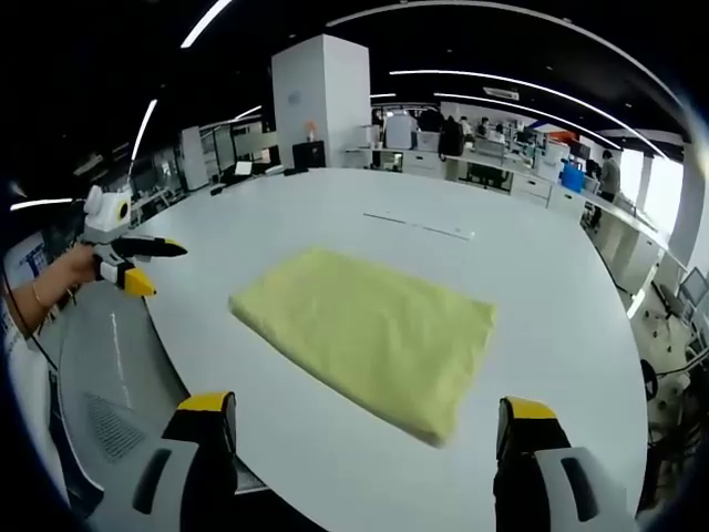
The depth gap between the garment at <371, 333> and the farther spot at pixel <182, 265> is 181 millimetres.
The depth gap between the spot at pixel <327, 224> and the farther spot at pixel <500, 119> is 3426 millimetres.
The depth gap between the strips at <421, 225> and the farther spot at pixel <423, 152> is 1538 millimetres.
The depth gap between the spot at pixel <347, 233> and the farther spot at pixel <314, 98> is 1733 millimetres.
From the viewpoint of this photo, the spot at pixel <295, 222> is 615 millimetres away.
